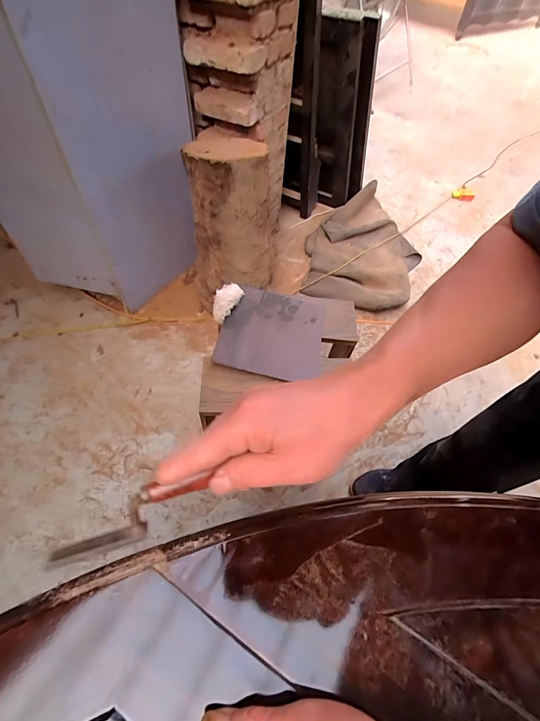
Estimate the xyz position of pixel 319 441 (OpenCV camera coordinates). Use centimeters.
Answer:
(3.1, 4.9, 20.2)

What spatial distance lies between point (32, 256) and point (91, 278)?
0.717 ft

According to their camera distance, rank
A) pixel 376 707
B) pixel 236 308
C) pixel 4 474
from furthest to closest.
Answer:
pixel 4 474 → pixel 236 308 → pixel 376 707

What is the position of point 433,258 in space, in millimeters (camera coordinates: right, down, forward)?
(826, -519, 1665)

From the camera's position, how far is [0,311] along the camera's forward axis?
49.62 inches

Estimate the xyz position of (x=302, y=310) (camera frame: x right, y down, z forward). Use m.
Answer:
(0.088, -0.138, 0.892)

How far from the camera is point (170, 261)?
140.7 cm

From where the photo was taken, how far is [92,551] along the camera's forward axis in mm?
209

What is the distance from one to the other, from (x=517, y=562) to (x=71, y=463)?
1.092 m

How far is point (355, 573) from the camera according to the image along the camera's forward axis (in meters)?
0.241

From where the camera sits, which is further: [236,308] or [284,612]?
[236,308]

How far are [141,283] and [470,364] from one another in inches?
52.64

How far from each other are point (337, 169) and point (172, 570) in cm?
179.6

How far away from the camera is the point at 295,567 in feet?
0.787

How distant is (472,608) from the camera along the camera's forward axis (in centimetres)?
23.3

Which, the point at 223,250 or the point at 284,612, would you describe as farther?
the point at 223,250

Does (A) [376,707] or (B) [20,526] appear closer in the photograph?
(A) [376,707]

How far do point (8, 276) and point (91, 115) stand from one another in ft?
2.565

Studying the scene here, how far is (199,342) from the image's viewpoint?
1.279m

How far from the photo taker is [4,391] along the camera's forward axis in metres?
1.085

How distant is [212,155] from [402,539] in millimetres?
1035

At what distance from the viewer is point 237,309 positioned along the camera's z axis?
2.748 ft

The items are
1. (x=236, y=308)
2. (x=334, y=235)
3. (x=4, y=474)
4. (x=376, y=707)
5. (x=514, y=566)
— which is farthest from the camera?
(x=334, y=235)
